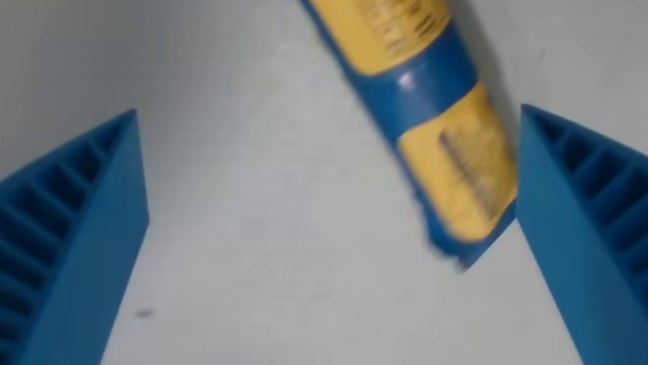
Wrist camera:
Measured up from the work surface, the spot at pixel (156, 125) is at 0.0 inches.
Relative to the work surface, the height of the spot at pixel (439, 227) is 0.9 inches.
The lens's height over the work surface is 11.5 inches.
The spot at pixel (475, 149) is 1.0 inches above the work surface.
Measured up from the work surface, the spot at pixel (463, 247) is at 1.0 inches.
